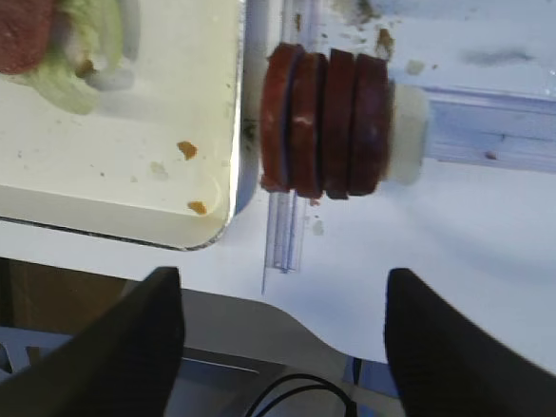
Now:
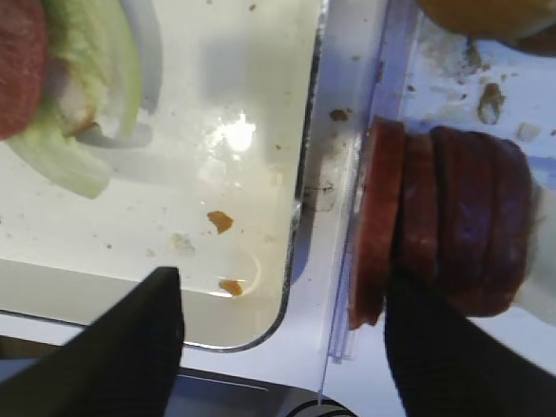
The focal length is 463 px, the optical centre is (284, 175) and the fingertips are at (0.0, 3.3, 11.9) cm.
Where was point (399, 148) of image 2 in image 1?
[291, 54]
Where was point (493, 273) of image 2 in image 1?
[359, 143]
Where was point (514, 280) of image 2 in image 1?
[379, 153]
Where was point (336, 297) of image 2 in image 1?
[278, 216]
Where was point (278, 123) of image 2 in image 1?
[226, 65]
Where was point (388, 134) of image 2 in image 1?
[284, 49]
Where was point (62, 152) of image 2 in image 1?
[65, 83]
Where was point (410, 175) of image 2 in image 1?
[297, 72]
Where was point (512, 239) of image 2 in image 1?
[372, 120]
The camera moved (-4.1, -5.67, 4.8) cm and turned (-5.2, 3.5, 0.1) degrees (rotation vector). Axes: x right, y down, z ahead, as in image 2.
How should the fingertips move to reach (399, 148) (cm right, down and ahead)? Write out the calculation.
Match in image 1: (291, 54)
Lens distortion: small
With the camera's turn undone = (291, 54) rotated by (5.2, -3.5, -0.1) degrees = (262, 8)
Shift in y = 8 - 148 = -140 px
Pixels from centre = 8 - 175 = -167 px
Depth = (focal length · move down - pixels from centre · move ahead) / shift = (463 · (-5.67) - (-167) · 4.8) / (-140) = (-2625.21 - (-801.6)) / (-140) = -1823.61 / (-140) = 13.0 cm
Right of the camera = (x - centre x) · depth / focal length = (399 - 284) · 13.0 / 463 = 3.2 cm
Down from the camera = (y - centre y) · depth / focal length = (148 - 175) · 13.0 / 463 = -0.8 cm
From the fingertips = (right, down, depth) - fingertips = (3.2, -0.8, 13.0) - (0.0, 3.3, 11.9) = (3.2, -4.1, 1.1) cm
Would the fingertips close on that exact spot? no
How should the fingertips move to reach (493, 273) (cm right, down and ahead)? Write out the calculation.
Match in image 1: (359, 143)
Lens distortion: small
With the camera's turn undone = (359, 143) rotated by (5.2, -3.5, -0.1) degrees = (331, 101)
Shift in y = 101 - 273 = -172 px
Pixels from centre = 101 - 175 = -74 px
Depth = (focal length · move down - pixels from centre · move ahead) / shift = (463 · (-5.67) - (-74) · 4.8) / (-172) = (-2625.21 - (-355.2)) / (-172) = -2270.01 / (-172) = 13.2 cm
Right of the camera = (x - centre x) · depth / focal length = (493 - 284) · 13.2 / 463 = 6.0 cm
Down from the camera = (y - centre y) · depth / focal length = (273 - 175) · 13.2 / 463 = 2.8 cm
From the fingertips = (right, down, depth) - fingertips = (6.0, 2.8, 13.2) - (0.0, 3.3, 11.9) = (6.0, -0.5, 1.3) cm
Would the fingertips close on that exact spot? no
